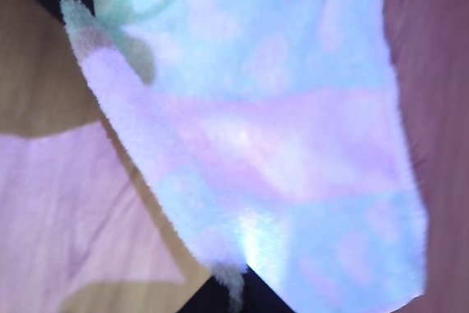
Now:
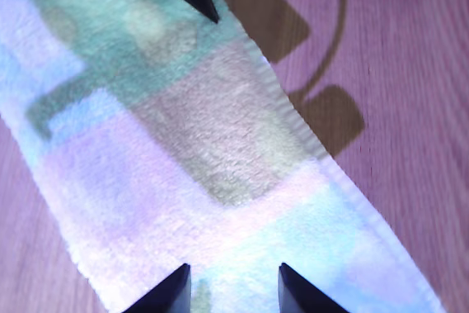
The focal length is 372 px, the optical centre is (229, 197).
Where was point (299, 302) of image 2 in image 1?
on the gripper
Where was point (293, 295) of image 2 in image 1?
on the gripper
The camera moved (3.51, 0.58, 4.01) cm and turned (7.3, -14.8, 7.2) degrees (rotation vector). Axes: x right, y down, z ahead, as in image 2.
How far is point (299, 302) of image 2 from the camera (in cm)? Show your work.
In image 1: it moves with the camera, so can't triangulate
Depth by eye ≈ 10.2 cm
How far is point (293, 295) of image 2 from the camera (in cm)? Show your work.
In image 1: it moves with the camera, so can't triangulate
Depth by eye ≈ 10.8 cm
